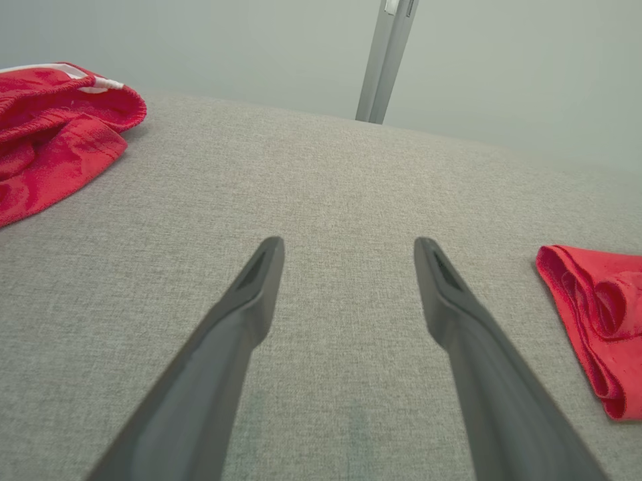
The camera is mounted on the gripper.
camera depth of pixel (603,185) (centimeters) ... 38.5
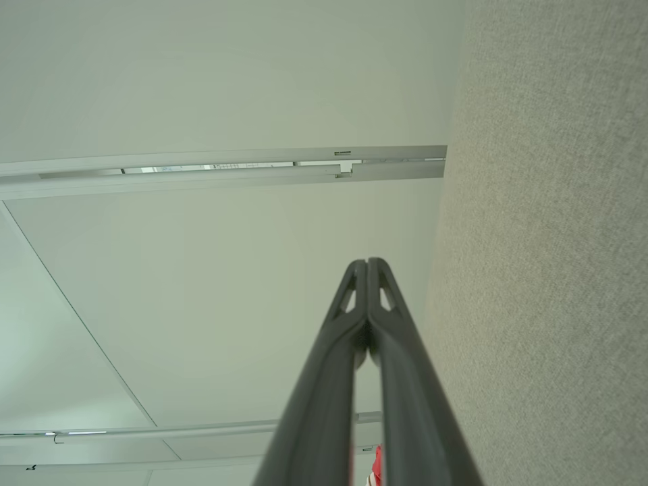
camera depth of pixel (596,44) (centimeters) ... 15.2
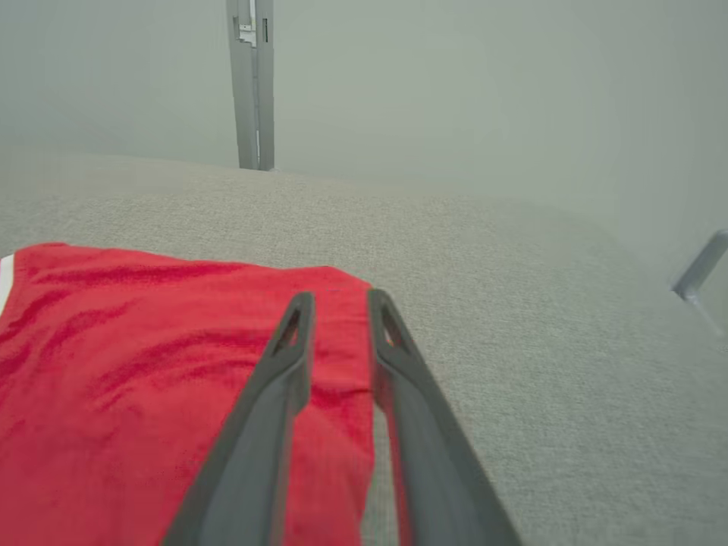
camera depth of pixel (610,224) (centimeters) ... 82.4
